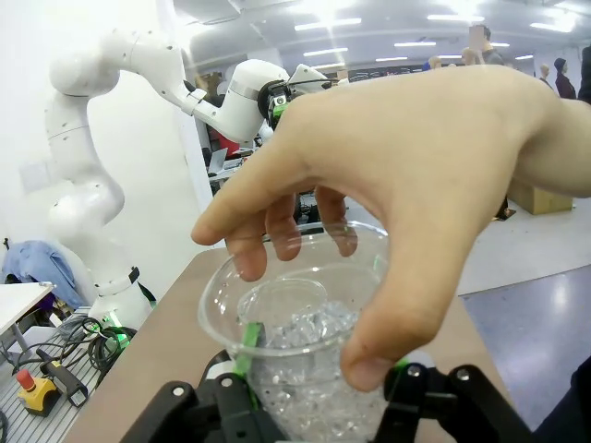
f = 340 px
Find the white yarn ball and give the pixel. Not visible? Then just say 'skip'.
skip
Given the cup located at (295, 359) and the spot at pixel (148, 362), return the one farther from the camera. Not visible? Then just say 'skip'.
the spot at pixel (148, 362)
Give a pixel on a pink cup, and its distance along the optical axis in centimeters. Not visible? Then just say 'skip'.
skip
